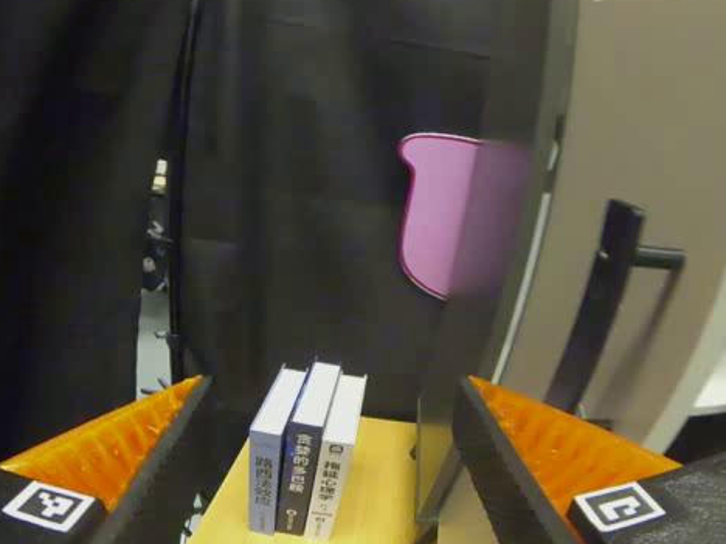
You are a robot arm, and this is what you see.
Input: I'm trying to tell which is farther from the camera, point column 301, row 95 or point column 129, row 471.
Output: point column 301, row 95
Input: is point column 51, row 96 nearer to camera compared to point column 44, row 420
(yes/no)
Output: yes
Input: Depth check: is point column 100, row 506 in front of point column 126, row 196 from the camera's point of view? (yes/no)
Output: yes
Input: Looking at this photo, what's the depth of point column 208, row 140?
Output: 663 millimeters
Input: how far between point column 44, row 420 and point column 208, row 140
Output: 540 millimeters
